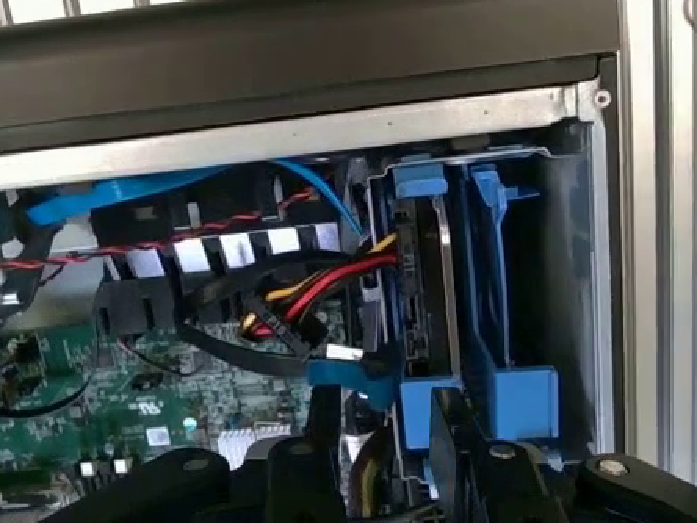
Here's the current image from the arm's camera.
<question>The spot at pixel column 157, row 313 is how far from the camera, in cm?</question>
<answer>28.0</answer>
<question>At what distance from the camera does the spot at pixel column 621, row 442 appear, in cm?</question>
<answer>21.0</answer>
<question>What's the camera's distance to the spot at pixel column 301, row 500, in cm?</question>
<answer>9.1</answer>
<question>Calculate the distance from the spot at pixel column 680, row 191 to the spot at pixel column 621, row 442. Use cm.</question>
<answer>20.8</answer>
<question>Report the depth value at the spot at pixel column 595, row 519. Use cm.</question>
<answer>9.7</answer>
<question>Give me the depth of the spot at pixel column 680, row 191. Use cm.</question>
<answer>36.0</answer>
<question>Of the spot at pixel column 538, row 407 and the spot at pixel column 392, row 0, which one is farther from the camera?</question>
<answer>spot at pixel column 538, row 407</answer>
